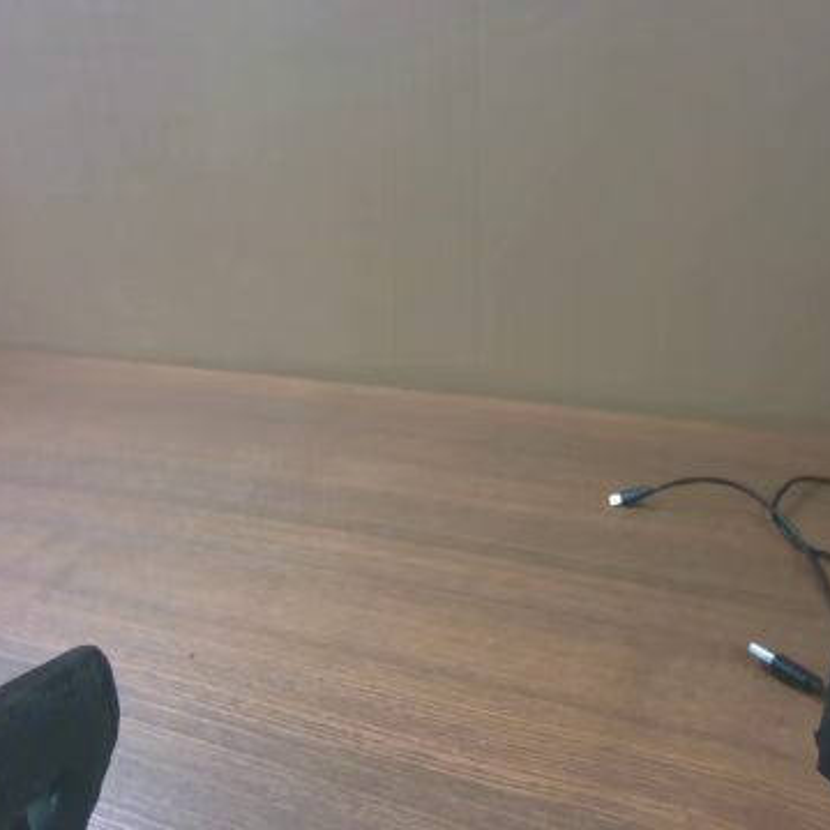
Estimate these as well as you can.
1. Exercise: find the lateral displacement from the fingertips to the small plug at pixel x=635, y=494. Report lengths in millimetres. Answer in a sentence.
The lateral move that lines the hand up with the small plug at pixel x=635, y=494 is 101 millimetres right.
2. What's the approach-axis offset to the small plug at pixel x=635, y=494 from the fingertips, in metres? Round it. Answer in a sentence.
The forward offset of the small plug at pixel x=635, y=494 from the gripper's fingertips along the gripper's axis is 0.36 metres.
